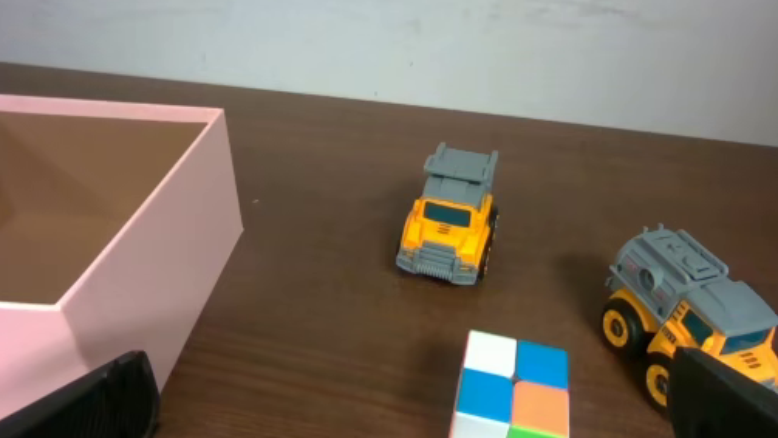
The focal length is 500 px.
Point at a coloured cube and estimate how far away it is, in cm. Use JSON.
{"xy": [508, 435], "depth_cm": 22.0}
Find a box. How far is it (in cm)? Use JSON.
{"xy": [75, 220], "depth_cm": 39.3}
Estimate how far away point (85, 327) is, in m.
0.200
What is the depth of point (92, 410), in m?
0.075
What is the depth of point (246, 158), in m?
0.496
